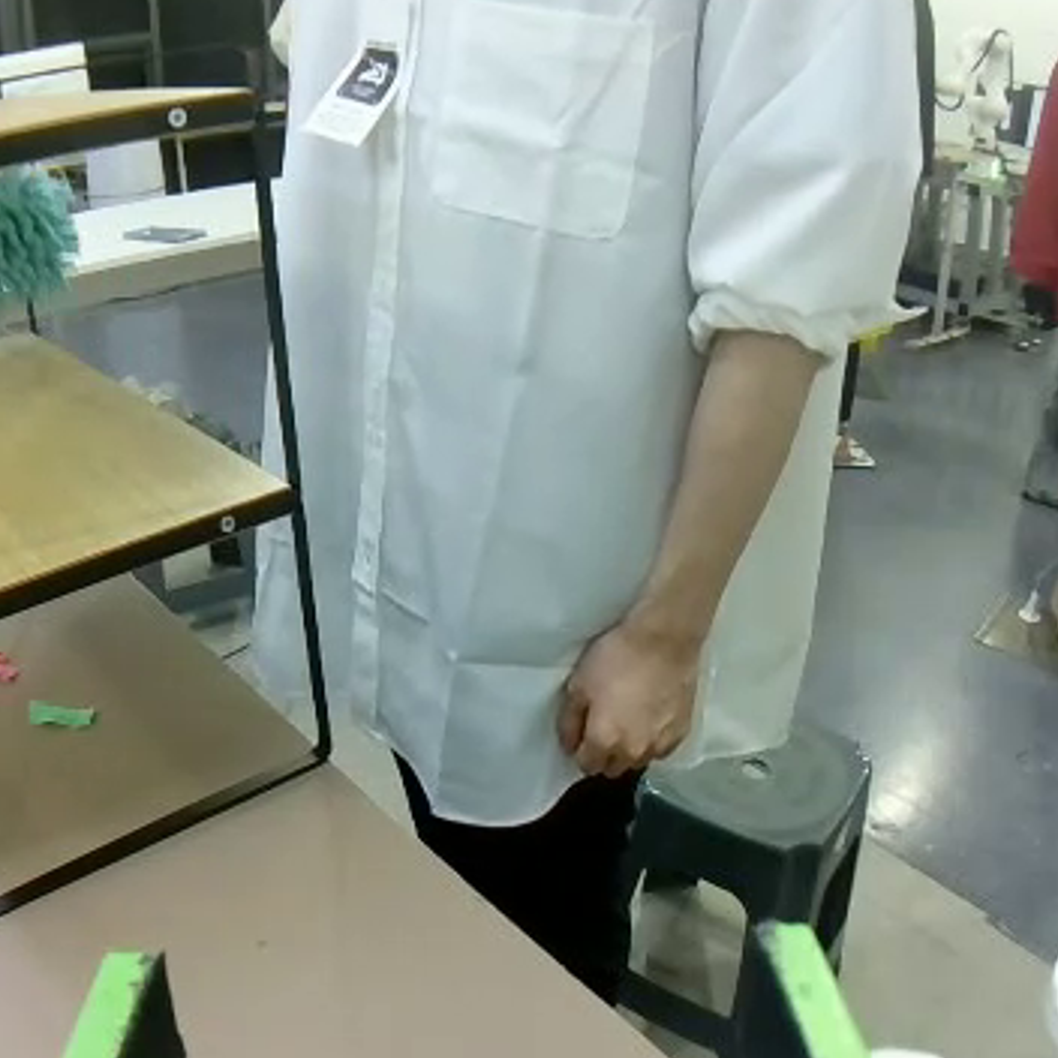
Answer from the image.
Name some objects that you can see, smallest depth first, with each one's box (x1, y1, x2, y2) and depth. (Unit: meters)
1. name badge: [307, 3, 406, 147], 0.624 m
2. white table: [48, 183, 261, 307], 1.754 m

